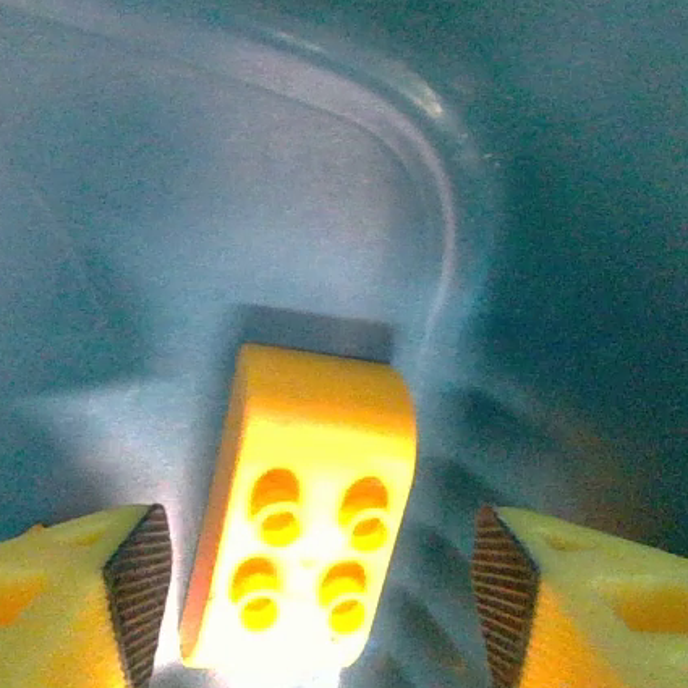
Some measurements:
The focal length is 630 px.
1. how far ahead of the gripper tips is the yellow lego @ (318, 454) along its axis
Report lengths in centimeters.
The yellow lego @ (318, 454) is 1.5 cm ahead.
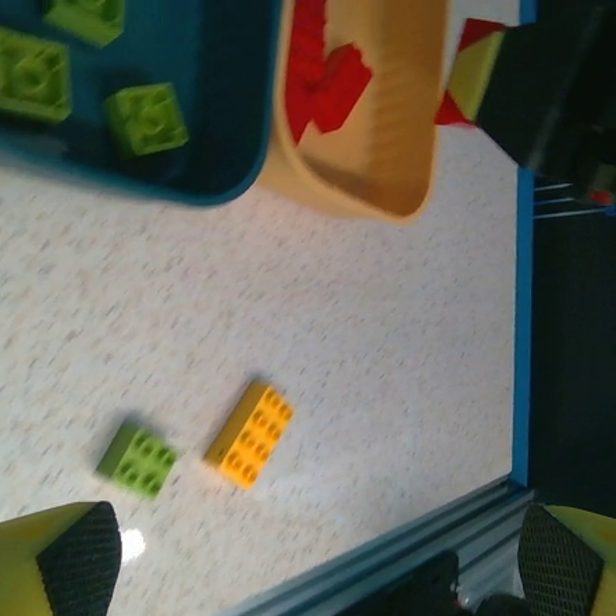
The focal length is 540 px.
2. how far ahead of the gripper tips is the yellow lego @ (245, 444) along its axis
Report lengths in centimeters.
The yellow lego @ (245, 444) is 20.6 cm ahead.
